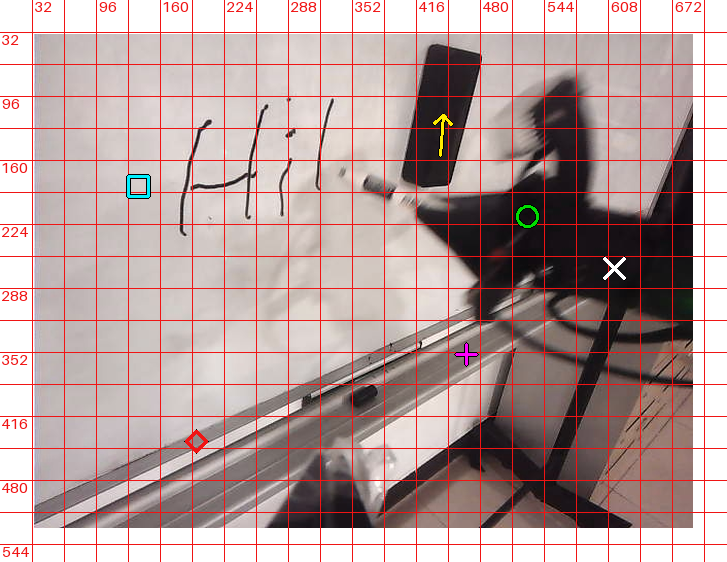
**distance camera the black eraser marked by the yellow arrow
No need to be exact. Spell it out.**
Four hundred thirty-four millimetres.

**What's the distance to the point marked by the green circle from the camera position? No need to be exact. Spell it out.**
Three hundred one millimetres.

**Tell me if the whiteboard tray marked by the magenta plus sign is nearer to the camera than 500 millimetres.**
No.

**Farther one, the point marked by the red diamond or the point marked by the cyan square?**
The point marked by the red diamond.

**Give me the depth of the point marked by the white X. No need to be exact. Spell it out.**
Two hundred sixty-seven millimetres.

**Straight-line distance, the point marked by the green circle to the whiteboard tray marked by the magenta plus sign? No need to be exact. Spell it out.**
Three hundred eighty-five millimetres.

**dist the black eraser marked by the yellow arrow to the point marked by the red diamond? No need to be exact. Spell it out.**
Three hundred seventy-eight millimetres.

